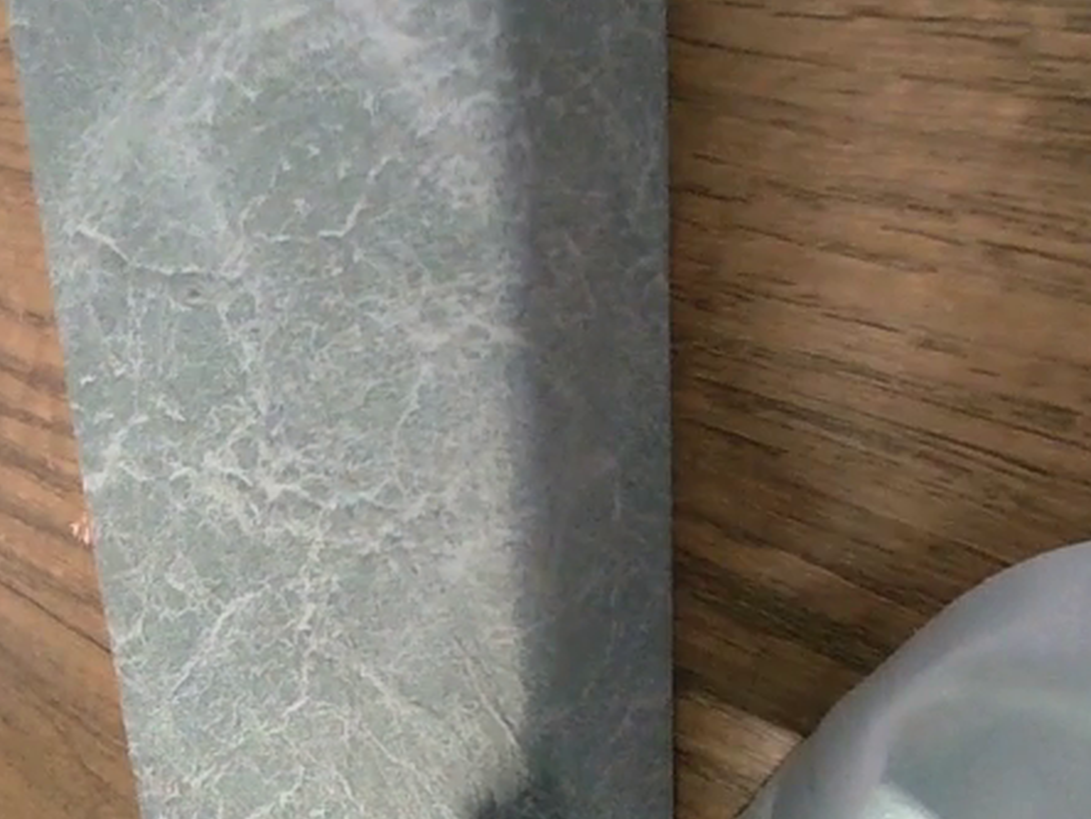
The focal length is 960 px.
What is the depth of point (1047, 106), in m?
0.085
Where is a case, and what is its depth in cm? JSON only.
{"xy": [340, 451], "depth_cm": 9.1}
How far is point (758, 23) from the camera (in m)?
0.095
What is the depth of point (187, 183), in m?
0.093
